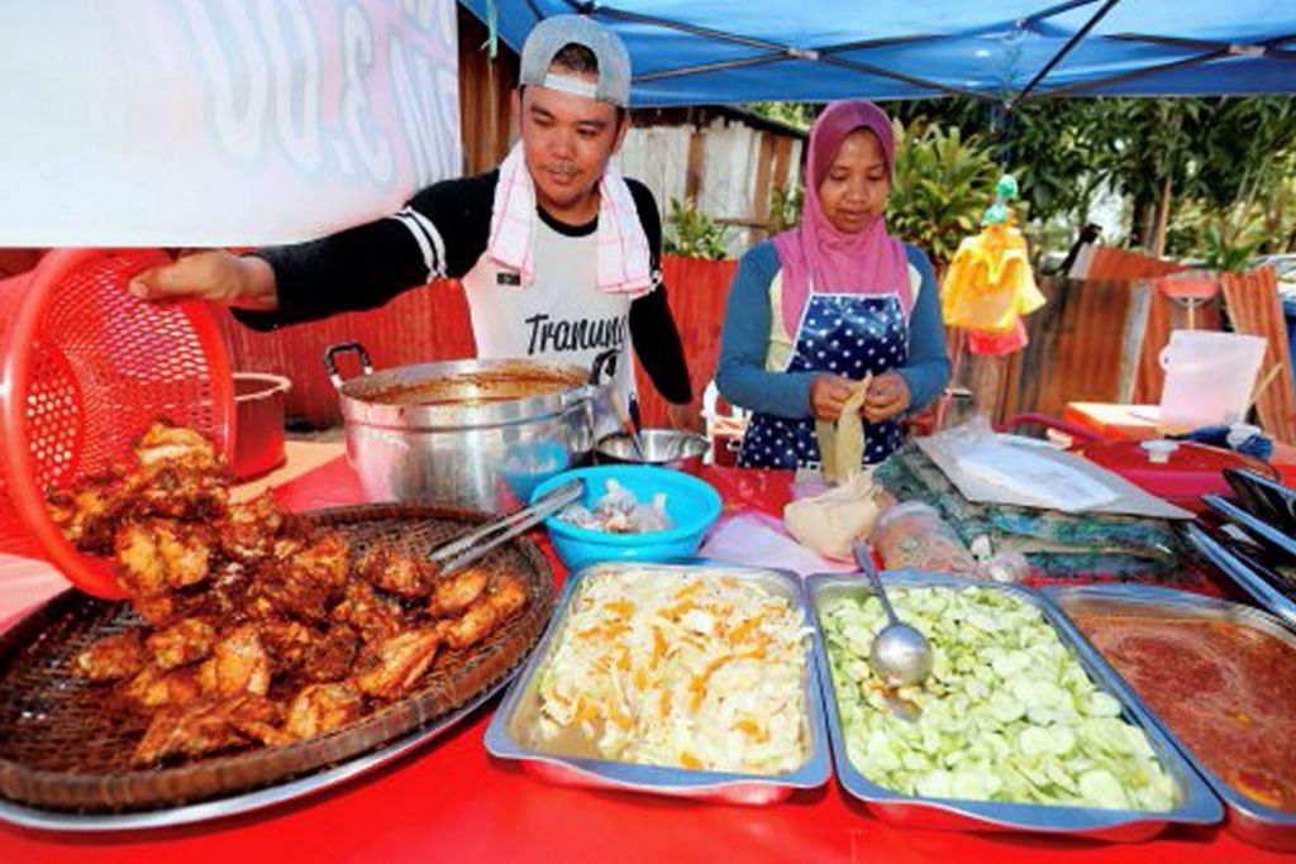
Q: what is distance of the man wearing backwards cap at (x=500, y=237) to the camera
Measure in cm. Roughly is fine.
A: 151
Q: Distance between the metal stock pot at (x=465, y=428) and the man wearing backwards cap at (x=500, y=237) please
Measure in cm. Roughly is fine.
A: 62
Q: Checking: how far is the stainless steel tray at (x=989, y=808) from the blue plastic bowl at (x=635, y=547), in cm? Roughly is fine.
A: 48
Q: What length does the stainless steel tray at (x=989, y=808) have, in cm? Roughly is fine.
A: 37
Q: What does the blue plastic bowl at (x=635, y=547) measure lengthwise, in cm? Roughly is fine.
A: 22
